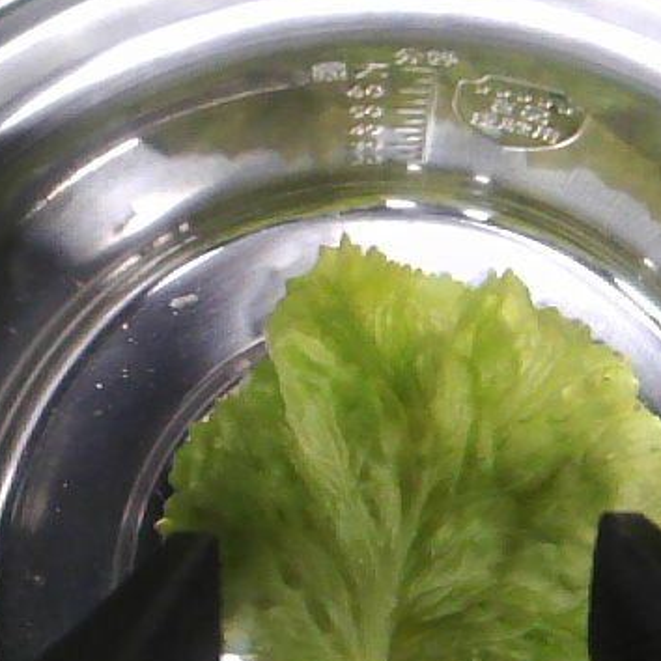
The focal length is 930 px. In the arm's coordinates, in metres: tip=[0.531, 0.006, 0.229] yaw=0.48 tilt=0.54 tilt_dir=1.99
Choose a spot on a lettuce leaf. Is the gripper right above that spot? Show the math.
Lettuce leaf: at (404, 482)
Going straight down, the gripper lands at: (378, 551)
Gap right in the image ≈ 0.006 m
Gap up in the image ≈ 0.015 m
Image right, in the arm's axes = (cos(yaw), sin(yaw)) = (cos(0.48), sin(0.48)) = (0.887, 0.462)
Image up, in the arm's axes = (-sin(yaw), cos(yaw)) = (-0.462, 0.887)
Move = gap right × image right + gap up × image up = 0.006 × (0.887, 0.462) + 0.015 × (-0.462, 0.887) = (-0.002, 0.016) m
Goal = tip + move = (0.531, 0.006) + (-0.002, 0.016) = (0.529, 0.022) m
Length of the move = √((-0.002)² + 0.016²) = 0.016 m
Lined up (within 0.02 m)? 0.016 < 0.02, so yes
